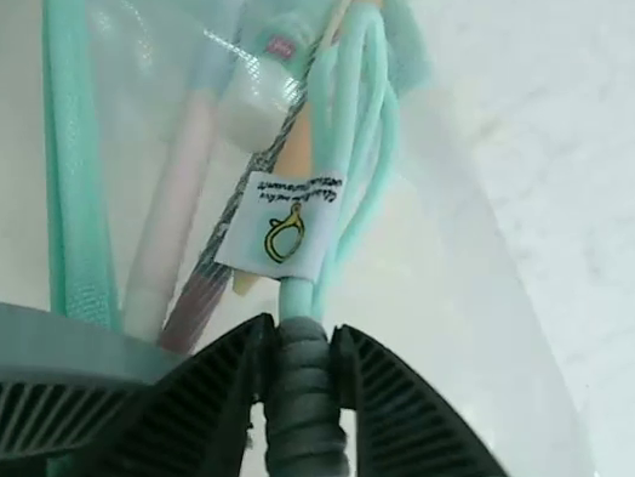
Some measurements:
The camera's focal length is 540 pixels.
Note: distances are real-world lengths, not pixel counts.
range point (199,449) to point (19,17):
20 cm.
the pouch at (480,331) depth value:
27 cm.
3D dist the pouch at (480,331) to point (474,62):
12 cm.
